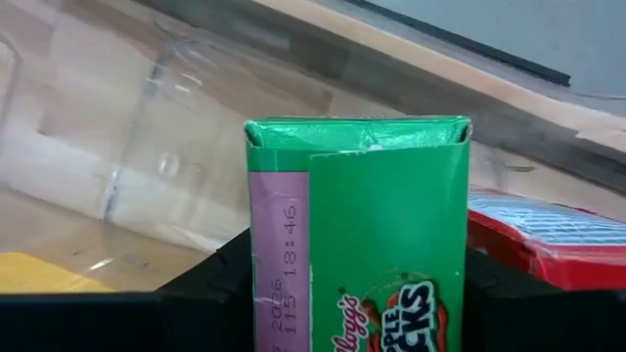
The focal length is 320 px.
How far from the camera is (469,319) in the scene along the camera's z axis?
0.061 m

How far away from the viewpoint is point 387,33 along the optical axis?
177 millimetres

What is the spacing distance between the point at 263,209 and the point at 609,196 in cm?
23.1

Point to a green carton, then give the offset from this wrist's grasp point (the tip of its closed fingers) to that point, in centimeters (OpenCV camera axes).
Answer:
(357,235), offset (-0.2, -0.8, -5.0)

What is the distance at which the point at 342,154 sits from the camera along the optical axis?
2.29 inches

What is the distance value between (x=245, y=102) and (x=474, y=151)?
141mm

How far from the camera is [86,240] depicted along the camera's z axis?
196 mm

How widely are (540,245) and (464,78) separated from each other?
13.0 centimetres

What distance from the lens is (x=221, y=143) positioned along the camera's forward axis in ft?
0.632

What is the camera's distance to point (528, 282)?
5.9cm

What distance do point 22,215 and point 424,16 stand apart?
0.276 m

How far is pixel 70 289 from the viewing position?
7.25 inches

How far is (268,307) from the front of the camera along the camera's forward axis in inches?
2.44

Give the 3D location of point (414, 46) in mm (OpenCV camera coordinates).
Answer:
(58, -73, 177)

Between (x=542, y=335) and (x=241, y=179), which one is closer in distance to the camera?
(x=542, y=335)

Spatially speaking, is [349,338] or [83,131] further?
[83,131]

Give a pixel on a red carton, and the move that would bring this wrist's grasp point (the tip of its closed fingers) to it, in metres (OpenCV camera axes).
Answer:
[548,240], offset (0.049, -0.003, -0.030)

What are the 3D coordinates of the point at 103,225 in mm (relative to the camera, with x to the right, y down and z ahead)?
(-129, 30, 196)
